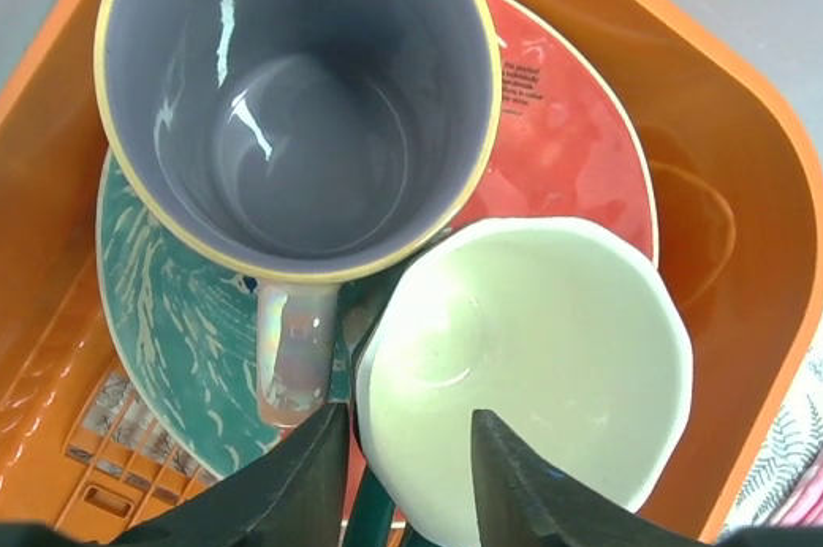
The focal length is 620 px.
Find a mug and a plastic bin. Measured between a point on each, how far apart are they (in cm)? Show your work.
Mug: pixel (301, 113), depth ~ 23.5 cm
Plastic bin: pixel (16, 350), depth ~ 25.9 cm
Gap in the image plane ~ 15.4 cm
Depth gap = 25.9 - 23.5 = 2.4 cm
Straight-line distance = sqrt(gap in the image plane**2 + depth gap**2) = sqrt(15.4**2 + 2.4**2) = 15.6 cm
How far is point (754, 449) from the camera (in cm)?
23.0
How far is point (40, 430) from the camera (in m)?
0.309
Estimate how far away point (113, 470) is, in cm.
31.9
